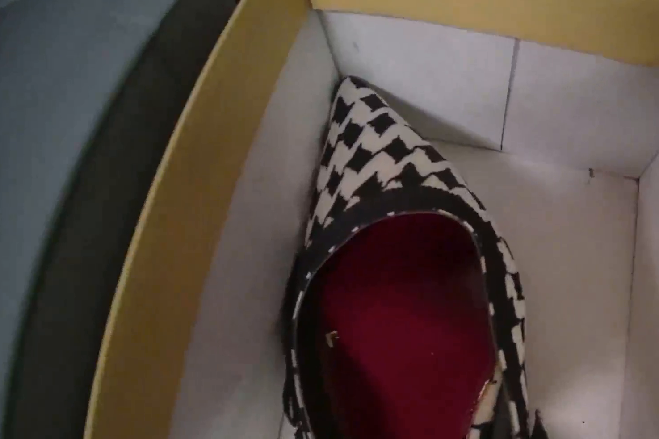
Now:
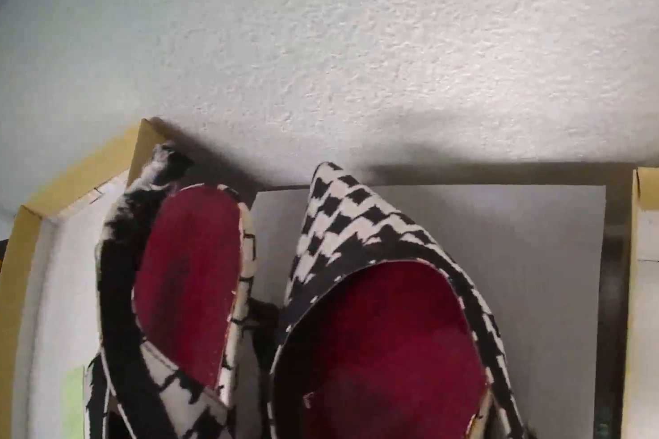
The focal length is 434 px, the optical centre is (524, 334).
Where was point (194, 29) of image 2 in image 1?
out of view
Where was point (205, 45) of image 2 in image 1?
out of view
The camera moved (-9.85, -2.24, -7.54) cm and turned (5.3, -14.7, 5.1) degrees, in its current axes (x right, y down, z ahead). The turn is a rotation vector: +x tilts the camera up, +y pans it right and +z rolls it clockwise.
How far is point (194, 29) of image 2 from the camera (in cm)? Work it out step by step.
Match in image 1: out of view, so can't triangulate
Estimated depth ≈ 17.1 cm
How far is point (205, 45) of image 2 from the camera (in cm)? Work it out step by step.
Match in image 1: out of view, so can't triangulate
Estimated depth ≈ 18.2 cm
